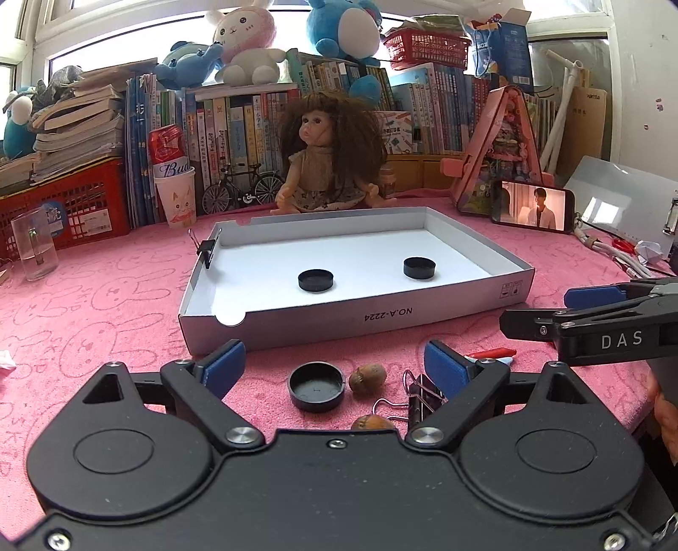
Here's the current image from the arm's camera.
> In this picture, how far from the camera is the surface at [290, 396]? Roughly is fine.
It's roughly 18 cm from the lens.
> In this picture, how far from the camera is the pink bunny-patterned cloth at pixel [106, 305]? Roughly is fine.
It's roughly 27 cm from the lens.
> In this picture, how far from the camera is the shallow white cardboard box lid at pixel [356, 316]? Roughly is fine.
It's roughly 22 cm from the lens.
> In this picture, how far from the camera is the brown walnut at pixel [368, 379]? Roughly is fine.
It's roughly 18 cm from the lens.
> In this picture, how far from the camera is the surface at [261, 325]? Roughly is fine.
It's roughly 21 cm from the lens.
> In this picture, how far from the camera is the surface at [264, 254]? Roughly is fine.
It's roughly 37 cm from the lens.
